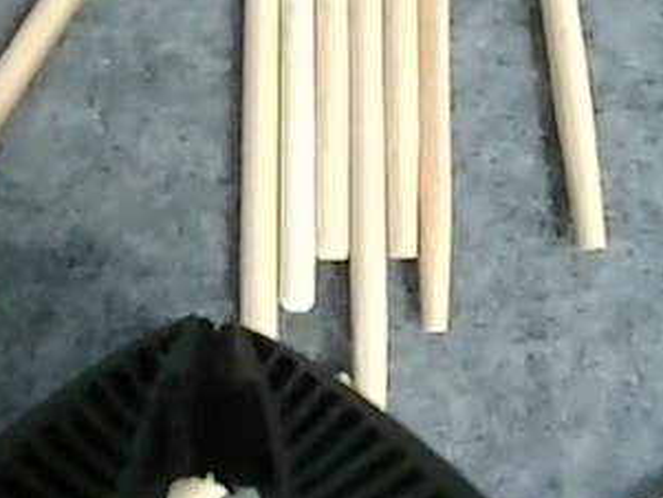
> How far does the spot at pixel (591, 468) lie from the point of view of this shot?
0.154 meters
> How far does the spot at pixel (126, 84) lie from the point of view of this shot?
0.153 meters
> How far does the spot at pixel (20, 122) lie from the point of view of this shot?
0.151 meters
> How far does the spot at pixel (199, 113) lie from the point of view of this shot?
0.154 meters
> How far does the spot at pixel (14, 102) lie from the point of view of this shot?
0.149 meters
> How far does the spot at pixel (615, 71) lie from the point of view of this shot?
0.161 meters
